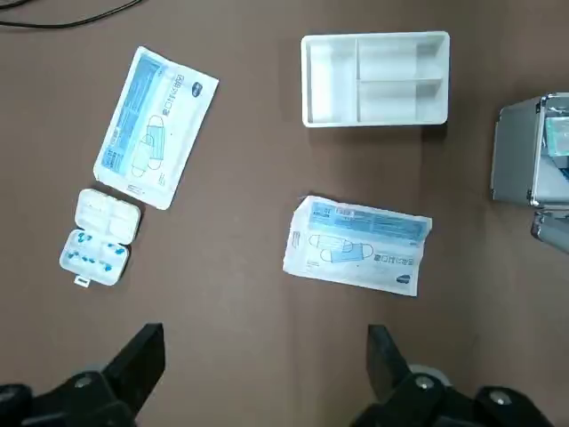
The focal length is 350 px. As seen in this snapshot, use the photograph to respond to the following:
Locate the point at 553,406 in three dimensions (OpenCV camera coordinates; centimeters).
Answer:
(50.7, 35.7, 65.1)

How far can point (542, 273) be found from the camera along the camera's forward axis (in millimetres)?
619

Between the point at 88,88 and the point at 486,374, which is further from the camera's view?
the point at 486,374

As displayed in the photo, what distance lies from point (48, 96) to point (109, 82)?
4.49 inches

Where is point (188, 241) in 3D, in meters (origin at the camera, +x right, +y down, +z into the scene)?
(-0.177, 0.042, 0.628)

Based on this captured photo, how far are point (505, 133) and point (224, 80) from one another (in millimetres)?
474

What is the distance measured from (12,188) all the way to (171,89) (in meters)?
0.348

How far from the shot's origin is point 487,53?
574mm

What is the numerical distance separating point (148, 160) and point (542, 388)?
2.758 ft

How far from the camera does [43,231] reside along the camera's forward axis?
24.91 inches

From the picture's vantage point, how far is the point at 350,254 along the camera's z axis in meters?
0.609

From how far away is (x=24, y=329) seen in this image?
0.658 m

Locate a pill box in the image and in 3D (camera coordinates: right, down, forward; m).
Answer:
(100, 235), at (-0.333, 0.030, 0.617)

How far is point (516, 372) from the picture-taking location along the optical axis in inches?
25.34

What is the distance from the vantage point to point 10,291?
0.649m

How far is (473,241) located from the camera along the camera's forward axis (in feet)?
2.015

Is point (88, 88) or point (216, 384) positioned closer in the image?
point (88, 88)
